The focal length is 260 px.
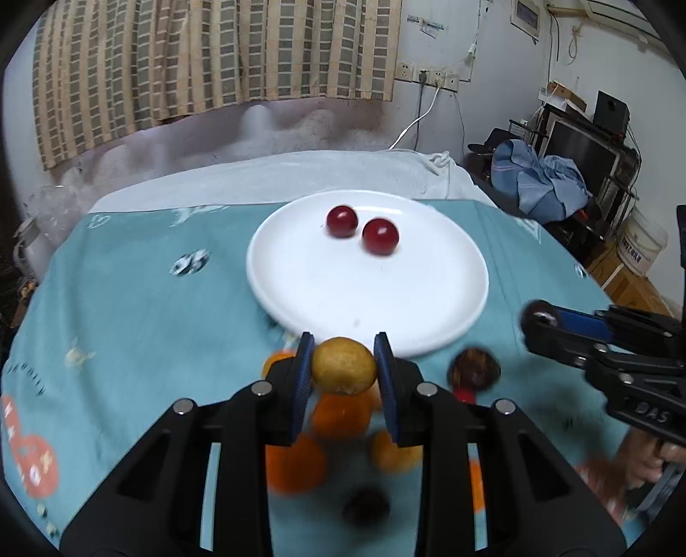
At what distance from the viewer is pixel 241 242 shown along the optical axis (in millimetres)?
308

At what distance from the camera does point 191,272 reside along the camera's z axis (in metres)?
0.264

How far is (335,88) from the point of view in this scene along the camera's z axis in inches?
27.37

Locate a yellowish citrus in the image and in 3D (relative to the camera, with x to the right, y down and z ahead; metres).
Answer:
[343,365], at (0.001, 0.037, 0.100)

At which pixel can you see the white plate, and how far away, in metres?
[300, 291], 0.257 metres

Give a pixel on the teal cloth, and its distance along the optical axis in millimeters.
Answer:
(142,326), 208 millimeters

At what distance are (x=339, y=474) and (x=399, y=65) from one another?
120.6 cm

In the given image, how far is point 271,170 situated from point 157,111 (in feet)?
1.663

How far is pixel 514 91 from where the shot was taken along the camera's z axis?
3.079ft

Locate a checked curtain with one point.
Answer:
[206, 56]

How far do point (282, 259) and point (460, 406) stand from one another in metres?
0.247

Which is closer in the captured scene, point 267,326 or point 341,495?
point 341,495

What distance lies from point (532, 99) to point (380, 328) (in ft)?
5.441

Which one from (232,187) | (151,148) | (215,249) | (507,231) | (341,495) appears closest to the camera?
(341,495)

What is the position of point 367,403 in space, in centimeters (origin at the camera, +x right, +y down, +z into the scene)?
(1.7, 8.9, 16.3)

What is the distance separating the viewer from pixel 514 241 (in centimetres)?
32.0

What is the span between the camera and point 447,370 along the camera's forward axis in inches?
8.02

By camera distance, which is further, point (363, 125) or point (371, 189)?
point (363, 125)

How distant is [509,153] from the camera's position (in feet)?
2.846

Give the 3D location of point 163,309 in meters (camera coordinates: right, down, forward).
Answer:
(-0.185, 0.039, 0.226)

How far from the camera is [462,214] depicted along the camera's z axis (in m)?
0.360
